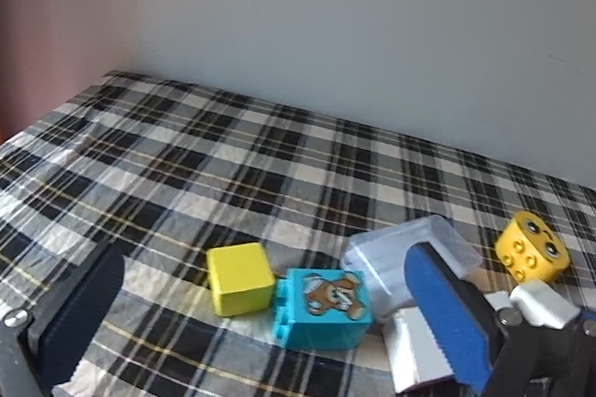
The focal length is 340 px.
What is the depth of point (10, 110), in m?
0.546
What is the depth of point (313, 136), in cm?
32.4
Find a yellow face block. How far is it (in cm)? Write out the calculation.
Location: (240, 276)
Endpoints: (209, 284), (272, 273)
Apparent size = sqrt((272 - 209)**2 + (284 - 273)**2) = 64 px
Physical size ~ 3.1 cm
Depth = focal length * physical size / apparent size = 340 * 3.1 / 64 = 16.5 cm
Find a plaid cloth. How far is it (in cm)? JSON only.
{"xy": [178, 396], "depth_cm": 12.2}
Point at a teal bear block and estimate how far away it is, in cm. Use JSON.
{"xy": [321, 309], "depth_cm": 14.1}
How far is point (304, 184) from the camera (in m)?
0.263
